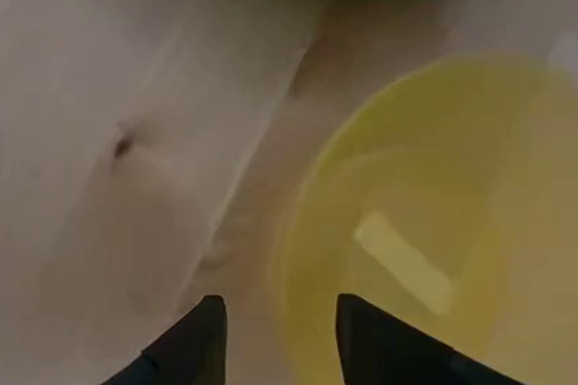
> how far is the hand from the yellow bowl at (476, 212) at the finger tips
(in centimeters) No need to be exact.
10
